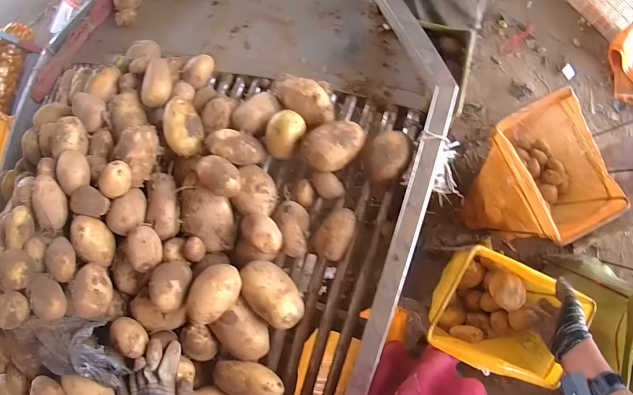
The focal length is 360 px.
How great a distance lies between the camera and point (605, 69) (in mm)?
1067

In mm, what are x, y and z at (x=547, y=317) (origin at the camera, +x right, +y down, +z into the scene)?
(384, 198, 481)

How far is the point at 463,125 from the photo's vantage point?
45.57 inches

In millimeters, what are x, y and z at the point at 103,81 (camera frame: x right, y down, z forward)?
(-368, -201, 506)

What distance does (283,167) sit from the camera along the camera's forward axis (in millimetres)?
508

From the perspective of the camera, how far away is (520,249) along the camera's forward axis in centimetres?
110.6

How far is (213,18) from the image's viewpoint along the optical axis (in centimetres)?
59.0

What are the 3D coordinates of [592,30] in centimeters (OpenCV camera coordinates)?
(116.7, -78.9, 109.3)

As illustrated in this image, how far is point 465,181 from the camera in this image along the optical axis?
3.843 ft

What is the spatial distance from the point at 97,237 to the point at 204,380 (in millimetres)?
256

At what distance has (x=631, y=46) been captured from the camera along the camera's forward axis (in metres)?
0.93

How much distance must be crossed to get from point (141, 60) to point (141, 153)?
20.9cm

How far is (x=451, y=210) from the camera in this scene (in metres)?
1.12

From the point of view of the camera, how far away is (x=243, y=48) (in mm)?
555
